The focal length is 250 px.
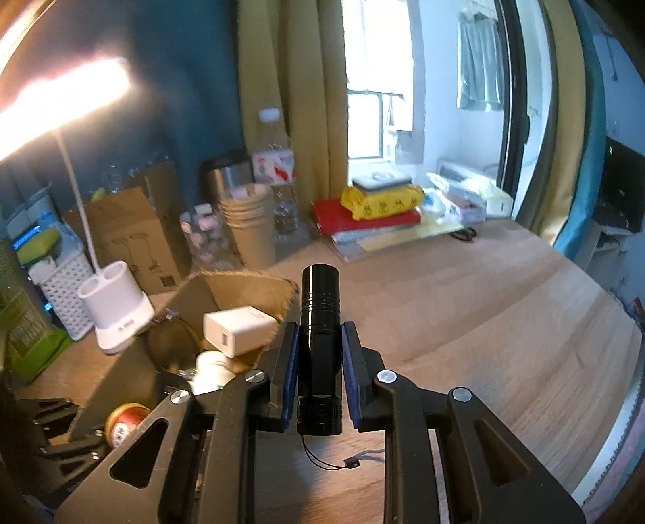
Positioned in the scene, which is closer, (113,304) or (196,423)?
(196,423)

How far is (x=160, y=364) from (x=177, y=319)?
0.054m

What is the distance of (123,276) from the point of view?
26.1 centimetres

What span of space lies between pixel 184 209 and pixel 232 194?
11.2cm

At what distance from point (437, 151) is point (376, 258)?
7.237 ft

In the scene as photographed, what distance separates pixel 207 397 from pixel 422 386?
0.637 feet

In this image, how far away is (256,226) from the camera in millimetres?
322

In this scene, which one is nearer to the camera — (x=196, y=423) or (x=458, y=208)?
(x=196, y=423)

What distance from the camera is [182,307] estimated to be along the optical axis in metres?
0.232

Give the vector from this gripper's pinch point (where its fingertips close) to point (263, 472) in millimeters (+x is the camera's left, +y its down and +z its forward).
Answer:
(44, 127, 11)

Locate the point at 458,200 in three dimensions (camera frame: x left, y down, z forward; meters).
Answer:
(-0.270, -0.122, 0.414)

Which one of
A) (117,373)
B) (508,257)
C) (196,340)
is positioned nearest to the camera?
(117,373)

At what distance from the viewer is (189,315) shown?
9.44 inches

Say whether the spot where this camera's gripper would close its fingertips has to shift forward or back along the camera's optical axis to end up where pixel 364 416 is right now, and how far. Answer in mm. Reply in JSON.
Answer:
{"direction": "back", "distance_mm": 65}

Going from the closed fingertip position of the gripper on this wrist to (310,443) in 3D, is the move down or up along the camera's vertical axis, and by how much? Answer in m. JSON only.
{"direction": "down", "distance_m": 0.108}

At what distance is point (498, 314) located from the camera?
24.6cm

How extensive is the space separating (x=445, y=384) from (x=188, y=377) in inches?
9.19

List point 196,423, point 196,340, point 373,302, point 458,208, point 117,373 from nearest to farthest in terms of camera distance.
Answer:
point 196,423, point 117,373, point 196,340, point 373,302, point 458,208

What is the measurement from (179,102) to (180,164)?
0.343 feet

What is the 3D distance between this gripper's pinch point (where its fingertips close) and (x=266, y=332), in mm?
110

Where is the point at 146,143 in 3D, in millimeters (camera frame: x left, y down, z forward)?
(272, -190, 290)

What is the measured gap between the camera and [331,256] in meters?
0.383

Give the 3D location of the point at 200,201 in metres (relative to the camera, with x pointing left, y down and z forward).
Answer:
(0.201, -0.106, 0.385)

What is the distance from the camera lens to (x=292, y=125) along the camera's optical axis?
37.1 centimetres

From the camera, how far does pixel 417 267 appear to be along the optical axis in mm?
341

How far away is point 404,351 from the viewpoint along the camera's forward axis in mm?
231

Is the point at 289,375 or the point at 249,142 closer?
the point at 289,375
